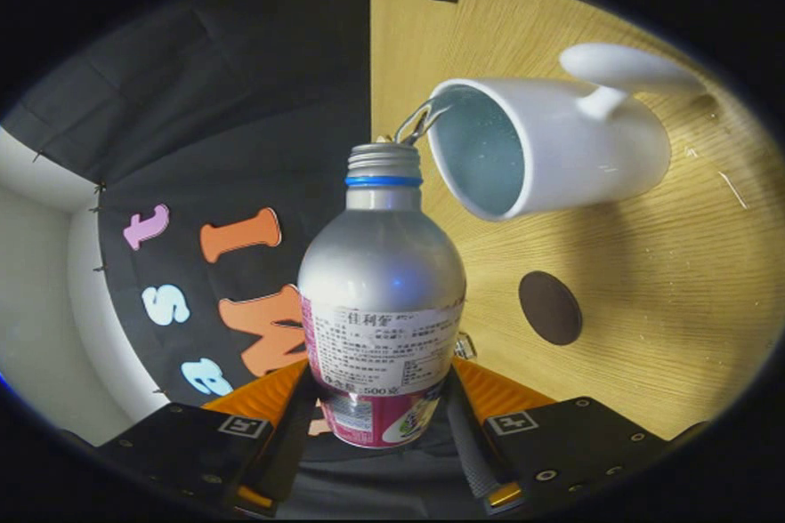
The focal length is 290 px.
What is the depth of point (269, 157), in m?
0.915
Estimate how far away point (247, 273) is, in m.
0.944
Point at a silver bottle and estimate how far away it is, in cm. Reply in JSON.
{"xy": [380, 271], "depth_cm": 9.1}
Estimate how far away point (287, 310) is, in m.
0.947
